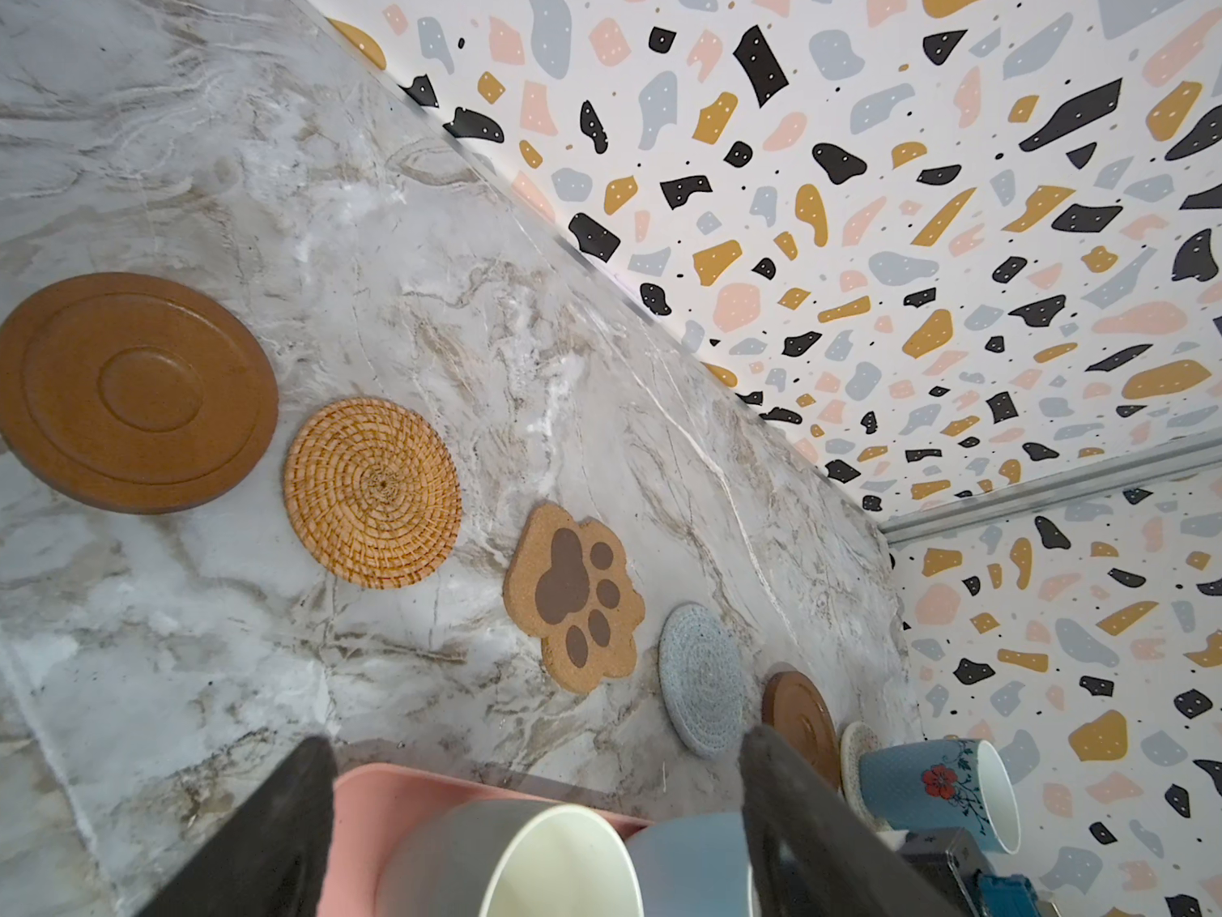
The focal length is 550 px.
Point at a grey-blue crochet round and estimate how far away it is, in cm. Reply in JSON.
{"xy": [699, 655], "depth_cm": 44.3}
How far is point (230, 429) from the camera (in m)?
0.27
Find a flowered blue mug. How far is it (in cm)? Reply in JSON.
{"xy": [926, 783], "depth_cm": 48.4}
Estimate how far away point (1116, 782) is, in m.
0.59
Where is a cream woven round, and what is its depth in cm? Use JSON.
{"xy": [375, 506], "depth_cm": 30.9}
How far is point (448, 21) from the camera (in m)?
0.43
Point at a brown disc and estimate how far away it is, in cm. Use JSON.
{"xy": [132, 378], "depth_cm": 25.1}
